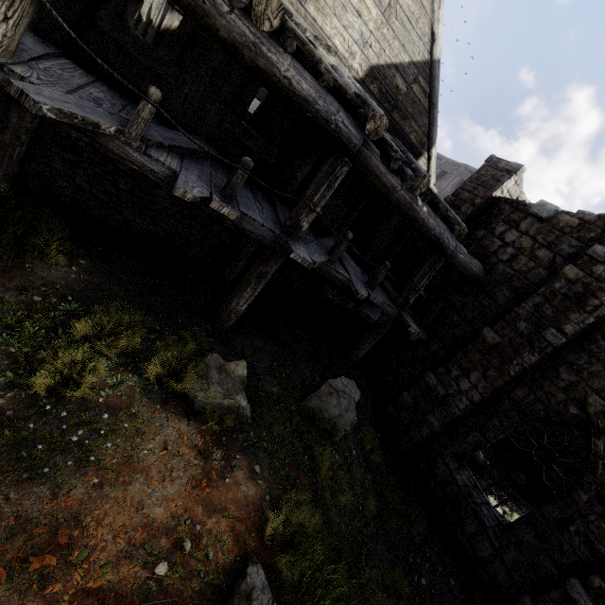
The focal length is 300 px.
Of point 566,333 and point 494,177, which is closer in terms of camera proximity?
point 566,333

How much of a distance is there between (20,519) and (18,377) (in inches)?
65.9

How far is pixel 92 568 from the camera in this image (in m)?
2.82

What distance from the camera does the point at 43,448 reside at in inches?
127

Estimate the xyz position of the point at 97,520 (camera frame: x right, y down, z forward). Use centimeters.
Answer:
(-211, 224, 311)

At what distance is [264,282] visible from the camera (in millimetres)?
6375

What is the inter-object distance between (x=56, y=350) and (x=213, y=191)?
324 cm

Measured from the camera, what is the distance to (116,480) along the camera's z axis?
345 centimetres

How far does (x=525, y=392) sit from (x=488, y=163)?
7.58 meters

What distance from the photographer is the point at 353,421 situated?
24.7ft

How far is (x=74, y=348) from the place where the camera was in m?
4.18

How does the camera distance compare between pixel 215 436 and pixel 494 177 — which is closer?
pixel 215 436

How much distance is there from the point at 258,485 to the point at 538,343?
7.15 meters

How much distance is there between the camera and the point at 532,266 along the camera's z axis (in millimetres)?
8312

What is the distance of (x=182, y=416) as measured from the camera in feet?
14.9

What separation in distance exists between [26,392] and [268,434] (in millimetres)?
3423

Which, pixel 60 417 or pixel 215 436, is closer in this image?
pixel 60 417

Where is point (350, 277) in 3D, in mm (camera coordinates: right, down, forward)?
(1153, -605, 7305)

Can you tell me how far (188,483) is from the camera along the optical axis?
3.82 metres

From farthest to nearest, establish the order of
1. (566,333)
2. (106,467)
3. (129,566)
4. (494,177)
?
(494,177) → (566,333) → (106,467) → (129,566)

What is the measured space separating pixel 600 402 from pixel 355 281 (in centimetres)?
575

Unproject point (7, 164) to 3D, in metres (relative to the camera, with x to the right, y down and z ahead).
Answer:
(-5.42, -2.54, 5.55)

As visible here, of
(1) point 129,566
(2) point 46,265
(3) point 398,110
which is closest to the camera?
(1) point 129,566
